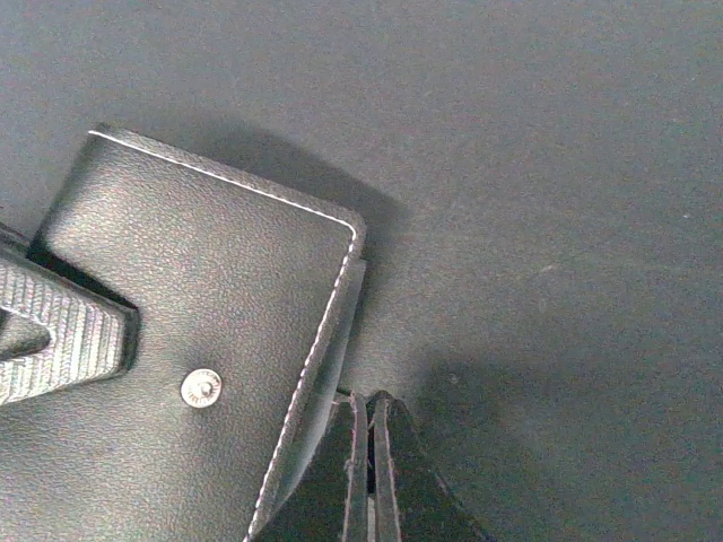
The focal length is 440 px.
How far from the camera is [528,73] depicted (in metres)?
0.123

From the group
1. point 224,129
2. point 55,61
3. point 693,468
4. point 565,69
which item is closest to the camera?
point 693,468

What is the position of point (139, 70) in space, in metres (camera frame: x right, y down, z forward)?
(-0.077, -0.071, 0.155)

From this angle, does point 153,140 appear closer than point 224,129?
Yes

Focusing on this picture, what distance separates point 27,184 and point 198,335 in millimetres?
107

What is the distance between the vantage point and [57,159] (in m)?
0.156

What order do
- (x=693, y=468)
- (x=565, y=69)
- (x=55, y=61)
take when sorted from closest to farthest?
(x=693, y=468)
(x=565, y=69)
(x=55, y=61)

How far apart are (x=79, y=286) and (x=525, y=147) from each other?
0.119 m

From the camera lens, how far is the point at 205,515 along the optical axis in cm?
10.2

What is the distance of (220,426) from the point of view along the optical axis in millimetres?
104

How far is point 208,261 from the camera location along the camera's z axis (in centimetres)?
10.7

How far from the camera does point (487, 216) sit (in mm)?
119

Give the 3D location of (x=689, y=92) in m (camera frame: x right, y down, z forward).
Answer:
(0.086, -0.047, 0.113)

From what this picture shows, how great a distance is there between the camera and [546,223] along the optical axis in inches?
4.54

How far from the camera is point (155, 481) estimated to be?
0.102 metres

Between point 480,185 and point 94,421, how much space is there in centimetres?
11.4

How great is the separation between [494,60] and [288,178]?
6.9 centimetres

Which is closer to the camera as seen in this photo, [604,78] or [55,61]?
[604,78]

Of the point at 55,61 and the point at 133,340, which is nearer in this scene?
the point at 133,340

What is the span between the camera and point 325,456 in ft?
0.227

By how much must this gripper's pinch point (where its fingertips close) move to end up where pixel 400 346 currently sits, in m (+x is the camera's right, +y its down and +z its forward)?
(0.009, -0.014, 0.023)

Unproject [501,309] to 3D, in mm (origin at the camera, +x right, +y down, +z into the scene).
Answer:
(37, 10, 114)

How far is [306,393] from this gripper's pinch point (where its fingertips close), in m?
0.019

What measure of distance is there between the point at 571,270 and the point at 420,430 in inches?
2.21

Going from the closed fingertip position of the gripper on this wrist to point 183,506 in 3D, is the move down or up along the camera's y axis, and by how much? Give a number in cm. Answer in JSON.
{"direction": "down", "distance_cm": 2.1}

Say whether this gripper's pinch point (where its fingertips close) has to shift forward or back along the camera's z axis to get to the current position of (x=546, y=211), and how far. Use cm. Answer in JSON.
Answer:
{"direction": "forward", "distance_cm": 2.0}
